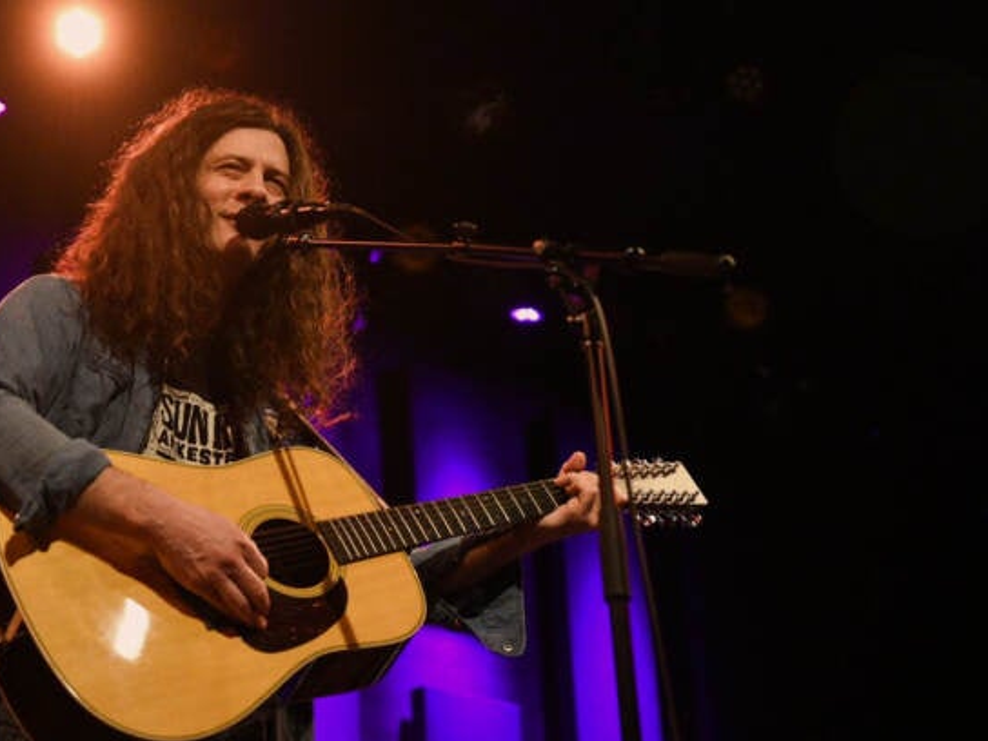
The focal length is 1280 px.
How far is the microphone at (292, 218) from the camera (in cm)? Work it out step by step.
Edge pixels: (233, 219), (351, 213)
Physical size across the line of sight ≈ 26.2 cm
Apparent size = √((351 − 233)² + (219 − 213)²) = 118 px
Distance from the camera = focal length × physical size ÷ apparent size = 1280 × 26.2 ÷ 118 = 284.2 cm
